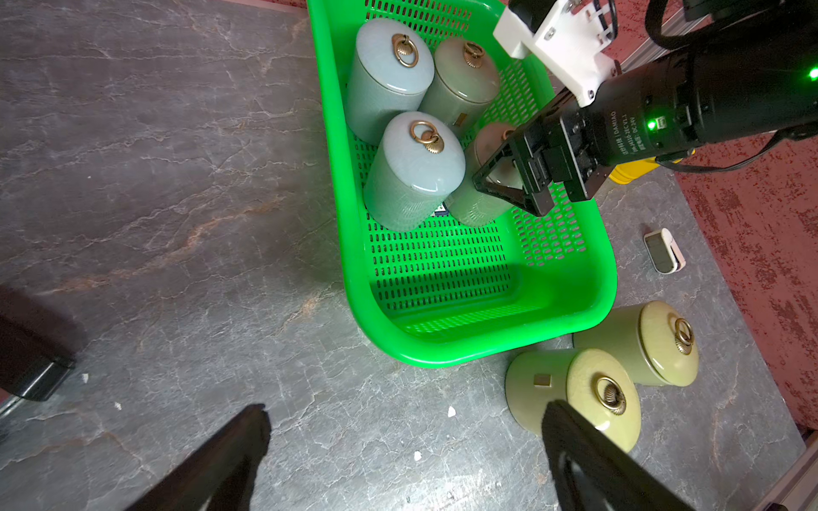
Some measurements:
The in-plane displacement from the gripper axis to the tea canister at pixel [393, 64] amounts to 0.01m to the left and 0.11m up.
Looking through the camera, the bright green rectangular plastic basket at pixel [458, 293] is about 0.32m away.
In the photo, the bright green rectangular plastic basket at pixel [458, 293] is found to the right of the gripper.
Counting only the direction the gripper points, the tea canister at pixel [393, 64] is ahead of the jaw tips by 0.24m.
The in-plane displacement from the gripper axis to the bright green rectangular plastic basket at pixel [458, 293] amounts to 0.06m to the right and 0.09m down.
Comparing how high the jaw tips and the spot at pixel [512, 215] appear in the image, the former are lower.
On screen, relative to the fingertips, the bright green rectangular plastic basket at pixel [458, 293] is higher.
